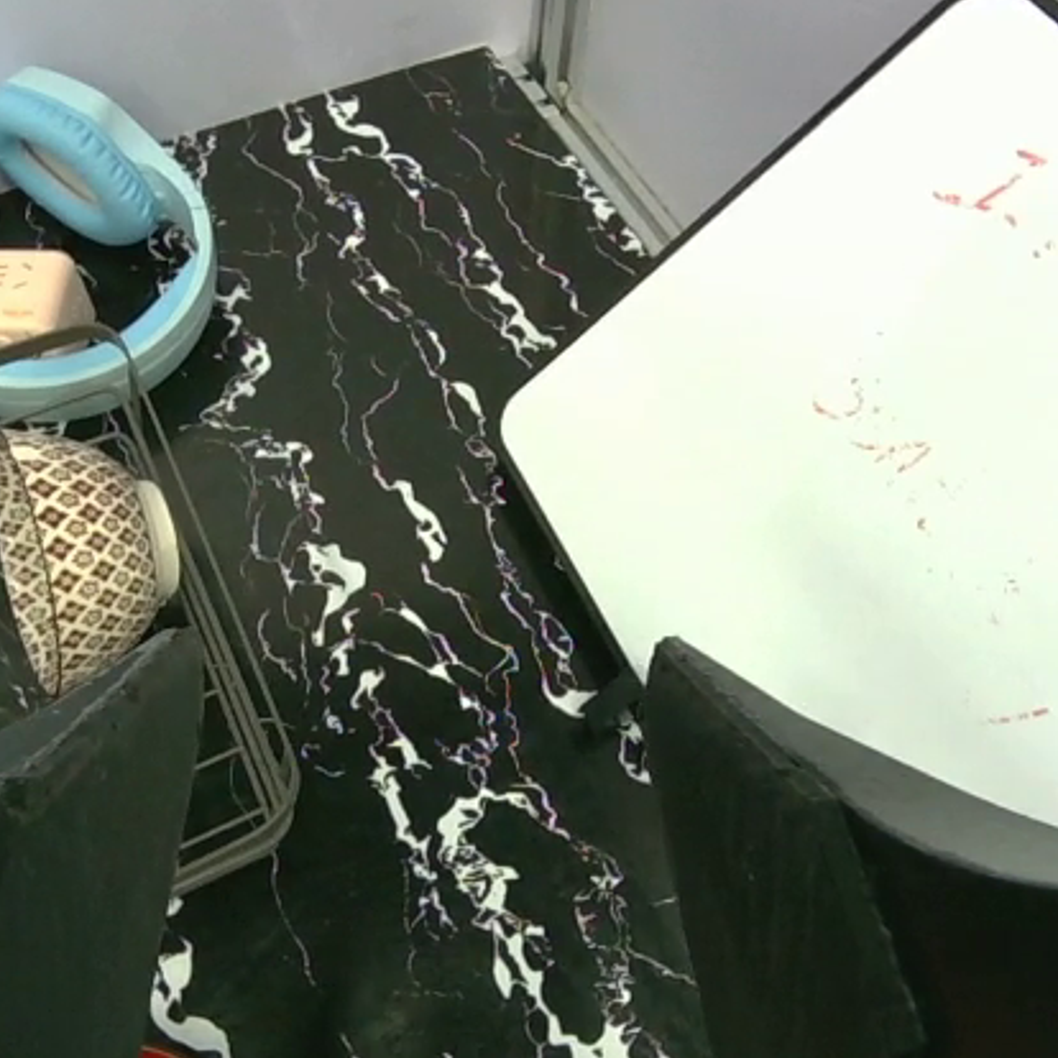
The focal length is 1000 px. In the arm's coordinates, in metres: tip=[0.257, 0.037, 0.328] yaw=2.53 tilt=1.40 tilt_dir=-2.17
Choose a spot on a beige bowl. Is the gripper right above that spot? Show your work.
Beige bowl: pixel (83, 527)
Where the gripper would land: (466, 960)
Offset right in the picture ≈ -0.142 m
Offset up in the picture ≈ 0.140 m
Picture right, in the arm's axes = (cos(yaw), sin(yaw)) = (cos(2.53), sin(2.53)) = (-0.819, 0.574)
Picture up, in the arm's axes = (-sin(yaw), cos(yaw)) = (-0.574, -0.819)
Move = offset right * picture right + offset up * picture up = -0.142 * (-0.819, 0.574) + 0.140 * (-0.574, -0.819) = (0.036, -0.196) m
Goal = tip + move = (0.257, 0.037) + (0.036, -0.196) = (0.293, -0.159) m
Length of the move = sqrt(0.036^2 + (-0.196)^2) = 0.199 m
Lined up (within 0.02 m)? 0.199 >= 0.02, so no
